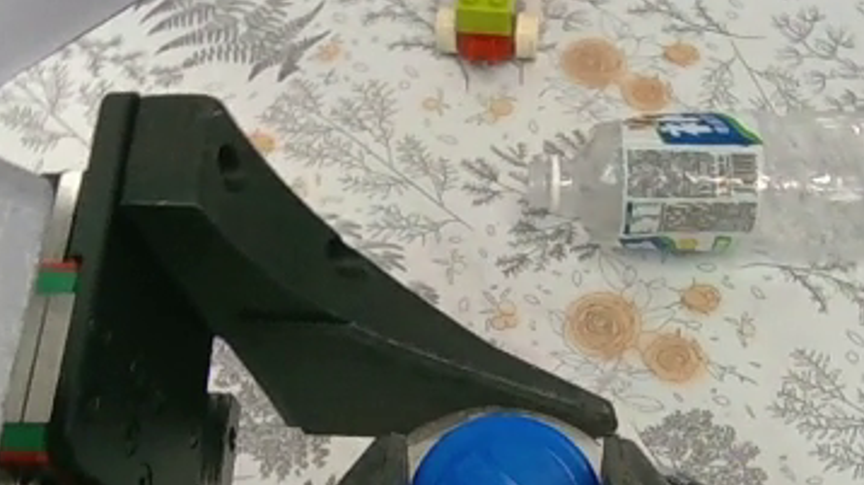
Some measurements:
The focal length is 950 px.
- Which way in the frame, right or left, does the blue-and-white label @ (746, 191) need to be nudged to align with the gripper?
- left
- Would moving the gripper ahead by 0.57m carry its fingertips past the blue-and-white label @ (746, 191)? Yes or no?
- yes
